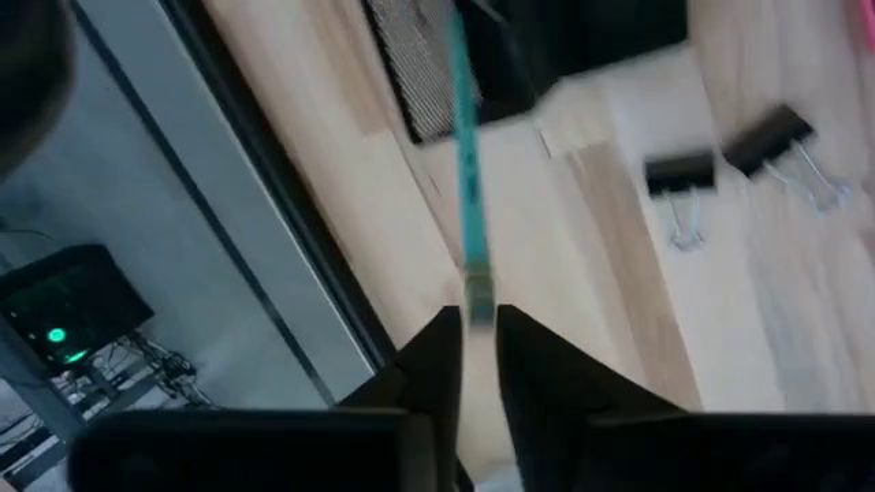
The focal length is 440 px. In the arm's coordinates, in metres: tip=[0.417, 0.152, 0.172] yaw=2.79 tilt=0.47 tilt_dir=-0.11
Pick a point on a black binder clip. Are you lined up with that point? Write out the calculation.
Black binder clip: pixel (775, 137)
Where the gripper would land: (595, 159)
Gap right in the picture ≈ 0.080 m
Gap up in the picture ≈ 0.020 m
Picture right, in the arm's axes = (cos(yaw), sin(yaw)) = (cos(2.79), sin(2.79)) = (-0.939, 0.344)
Picture up, in the arm's axes = (-sin(yaw), cos(yaw)) = (-0.344, -0.939)
Move = gap right × picture right + gap up × picture up = 0.080 × (-0.939, 0.344) + 0.020 × (-0.344, -0.939) = (-0.082, 0.009) m
New position = tip + move = (0.417, 0.152) + (-0.082, 0.009) = (0.335, 0.161) m
Length of the move = √((-0.082)² + 0.009²) = 0.082 m
Lined up (within 0.02 m)? 0.082 ≥ 0.02, so no
